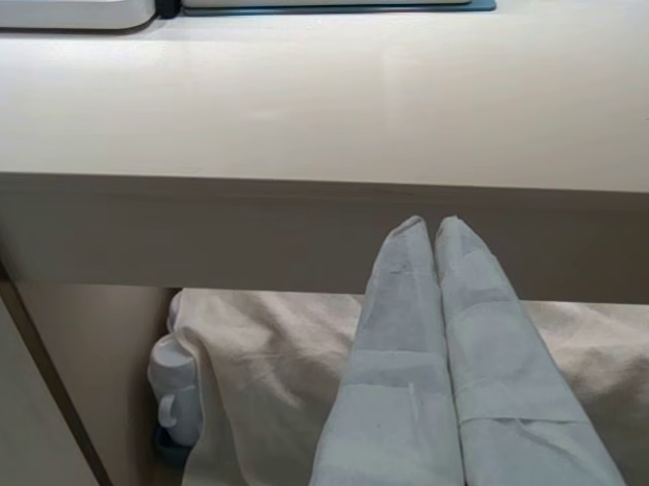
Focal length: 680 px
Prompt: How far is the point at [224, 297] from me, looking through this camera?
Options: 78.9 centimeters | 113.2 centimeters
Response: 78.9 centimeters

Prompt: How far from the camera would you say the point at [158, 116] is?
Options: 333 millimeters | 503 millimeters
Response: 503 millimeters

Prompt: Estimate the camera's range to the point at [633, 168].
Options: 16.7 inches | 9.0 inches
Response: 16.7 inches

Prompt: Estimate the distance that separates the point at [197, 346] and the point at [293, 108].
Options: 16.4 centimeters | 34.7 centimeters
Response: 34.7 centimeters

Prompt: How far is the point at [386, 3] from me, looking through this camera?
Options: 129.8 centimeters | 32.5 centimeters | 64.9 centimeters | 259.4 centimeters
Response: 64.9 centimeters

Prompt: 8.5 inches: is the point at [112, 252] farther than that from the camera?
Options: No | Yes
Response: Yes

